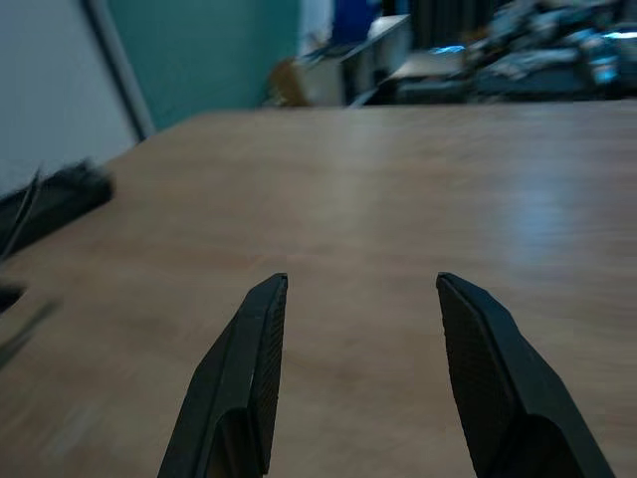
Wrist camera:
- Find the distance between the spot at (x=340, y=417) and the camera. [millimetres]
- It's 184 mm away.
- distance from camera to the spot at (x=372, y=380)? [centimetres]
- Close to 19.9 cm.
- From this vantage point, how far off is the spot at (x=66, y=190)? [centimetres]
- The depth is 43.3 cm.
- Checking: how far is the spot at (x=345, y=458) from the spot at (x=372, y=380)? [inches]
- 1.6 in
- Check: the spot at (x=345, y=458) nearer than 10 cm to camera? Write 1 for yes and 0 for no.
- 0
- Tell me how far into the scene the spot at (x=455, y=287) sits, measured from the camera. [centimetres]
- The spot at (x=455, y=287) sits about 9.7 cm away.
